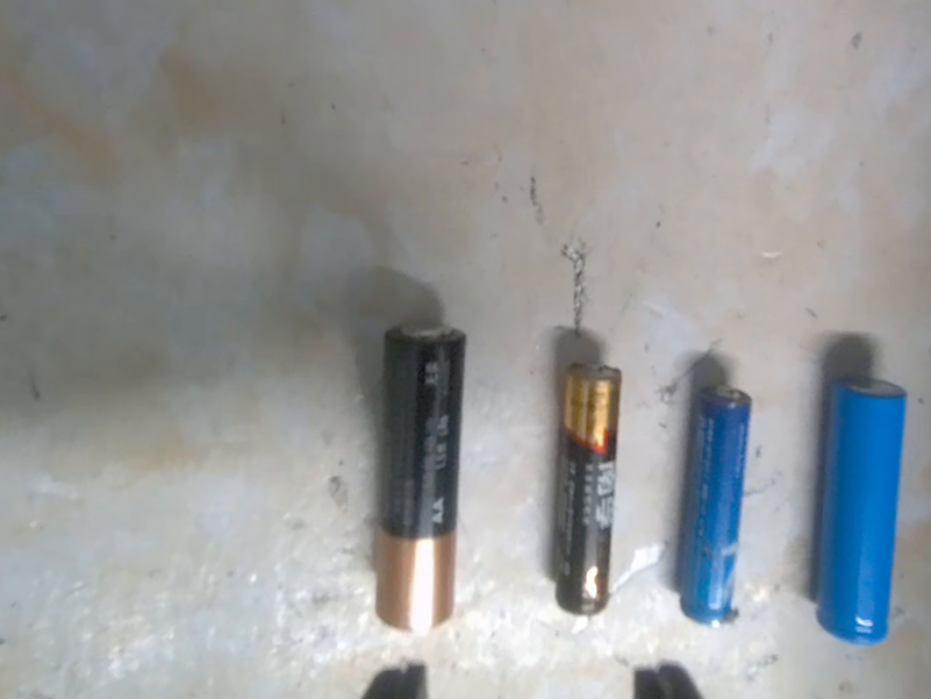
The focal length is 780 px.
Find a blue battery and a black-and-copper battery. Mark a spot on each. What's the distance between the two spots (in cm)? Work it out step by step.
Blue battery: at (868, 401), depth ≈ 15.0 cm
Black-and-copper battery: at (419, 508), depth ≈ 13.1 cm
Gap in the image plane ≈ 8.4 cm
Depth gap = 15.0 - 13.1 = 1.9 cm
Straight-line distance = √(gap in the image plane² + depth gap²) = √(8.4² + 1.9²) = 8.6 cm
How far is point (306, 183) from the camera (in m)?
0.132
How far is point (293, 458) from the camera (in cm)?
13.7
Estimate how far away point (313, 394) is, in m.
0.136
